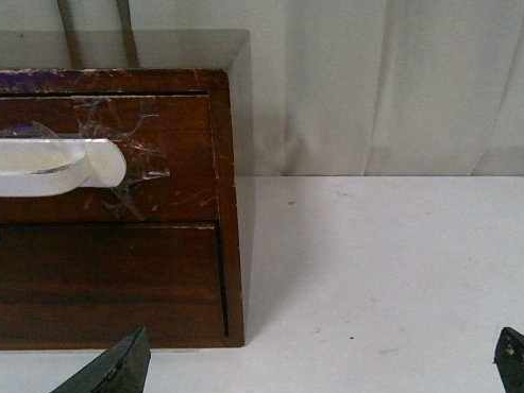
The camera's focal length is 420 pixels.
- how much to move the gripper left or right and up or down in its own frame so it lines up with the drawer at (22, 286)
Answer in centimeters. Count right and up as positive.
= (-19.4, -10.9)
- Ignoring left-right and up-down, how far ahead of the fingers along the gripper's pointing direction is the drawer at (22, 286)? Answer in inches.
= 6.7
